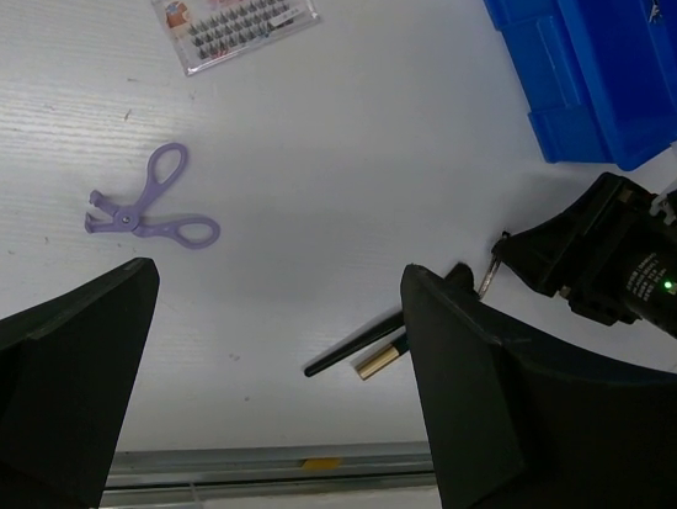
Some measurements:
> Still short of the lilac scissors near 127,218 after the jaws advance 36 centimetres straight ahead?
No.
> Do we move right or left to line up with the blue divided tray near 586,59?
right
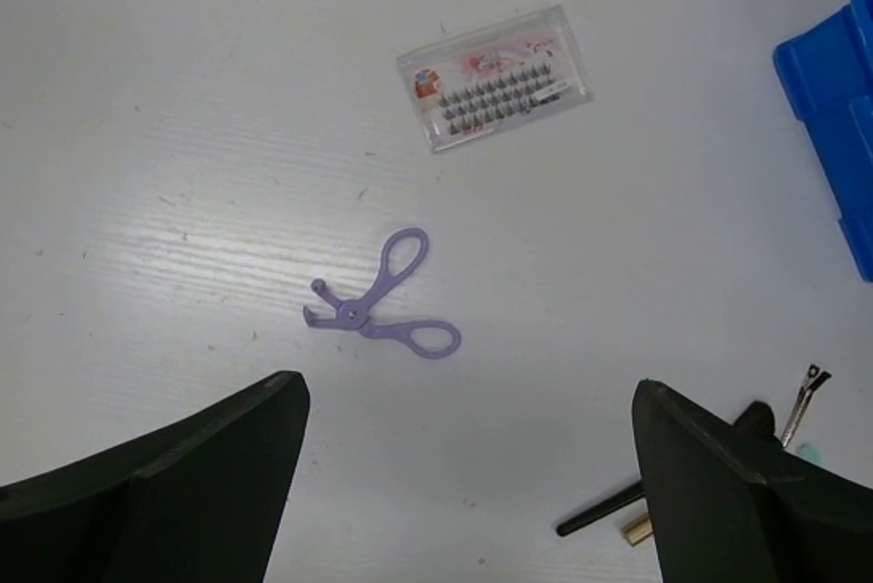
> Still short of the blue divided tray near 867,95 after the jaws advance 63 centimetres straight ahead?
No.
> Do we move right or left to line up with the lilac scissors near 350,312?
left
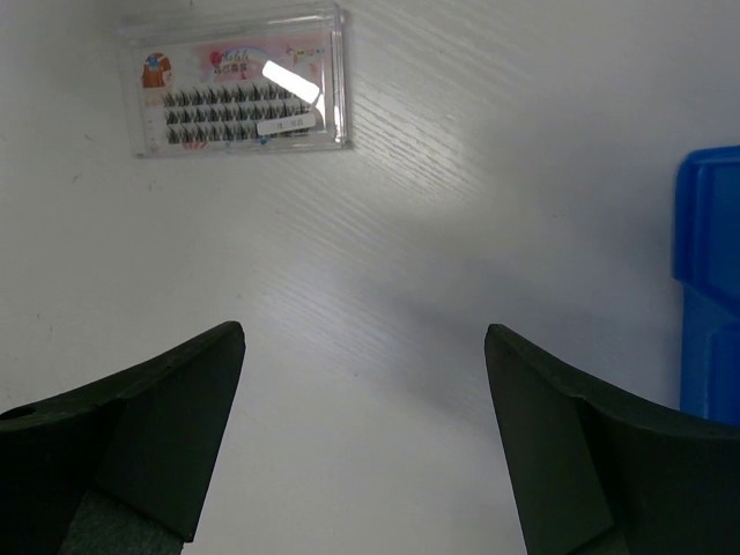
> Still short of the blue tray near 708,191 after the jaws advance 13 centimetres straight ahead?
No.
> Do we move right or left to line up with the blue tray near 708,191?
right
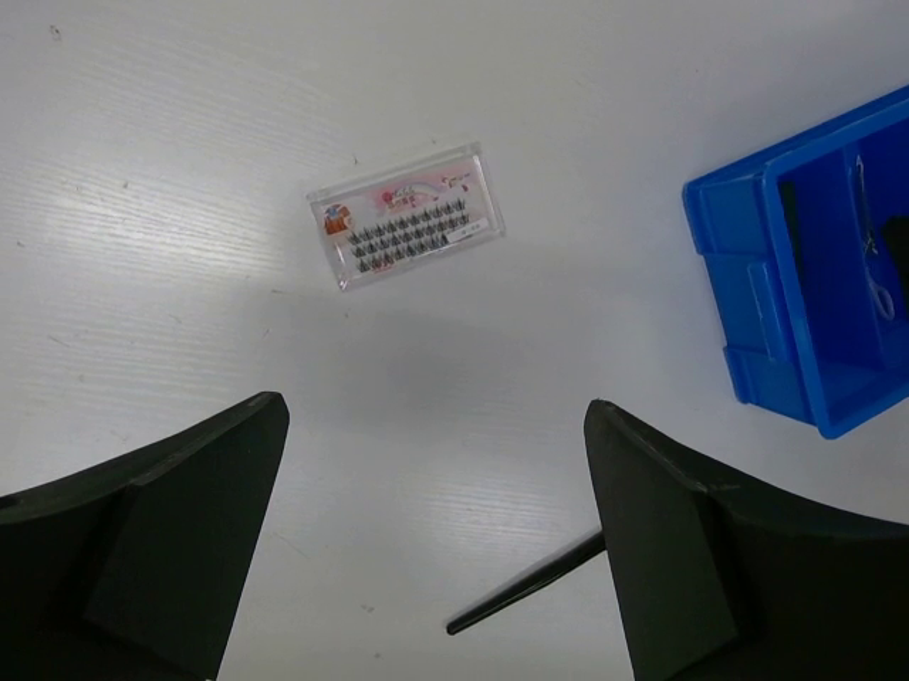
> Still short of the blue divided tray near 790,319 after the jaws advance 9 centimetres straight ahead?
Yes.
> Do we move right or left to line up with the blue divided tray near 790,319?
right
